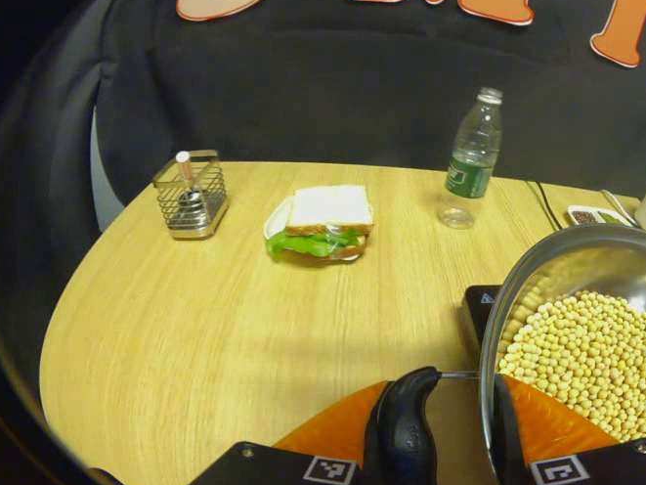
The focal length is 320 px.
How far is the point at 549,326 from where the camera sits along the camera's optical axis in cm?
17.1

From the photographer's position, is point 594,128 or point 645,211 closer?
point 645,211

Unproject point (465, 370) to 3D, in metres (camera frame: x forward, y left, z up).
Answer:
(0.256, -0.127, -0.143)

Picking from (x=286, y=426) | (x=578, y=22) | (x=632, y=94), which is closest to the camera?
(x=286, y=426)

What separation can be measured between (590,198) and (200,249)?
29.54 inches

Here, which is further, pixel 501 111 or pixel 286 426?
pixel 501 111

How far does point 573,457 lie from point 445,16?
67.4cm

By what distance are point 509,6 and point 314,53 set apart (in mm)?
395

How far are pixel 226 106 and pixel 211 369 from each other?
61.0cm

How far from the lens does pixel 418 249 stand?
398 millimetres

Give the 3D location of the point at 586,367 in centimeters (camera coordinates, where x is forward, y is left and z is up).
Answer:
(14.0, -16.9, -10.3)

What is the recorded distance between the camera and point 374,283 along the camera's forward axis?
0.360 metres

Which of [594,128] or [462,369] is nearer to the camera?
[462,369]

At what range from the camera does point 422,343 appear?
287 mm

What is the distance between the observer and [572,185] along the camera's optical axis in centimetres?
56.9

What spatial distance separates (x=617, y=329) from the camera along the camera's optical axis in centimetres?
15.3

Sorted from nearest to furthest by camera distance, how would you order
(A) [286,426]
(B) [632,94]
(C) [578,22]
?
(A) [286,426]
(C) [578,22]
(B) [632,94]

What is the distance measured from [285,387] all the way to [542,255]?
249 millimetres

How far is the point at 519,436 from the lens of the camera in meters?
0.071

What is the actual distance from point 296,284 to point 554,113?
0.622 metres

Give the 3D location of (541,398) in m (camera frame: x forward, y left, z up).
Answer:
(0.092, -0.084, -0.078)

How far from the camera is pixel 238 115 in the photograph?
0.651 metres

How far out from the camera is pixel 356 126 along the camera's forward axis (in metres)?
0.621
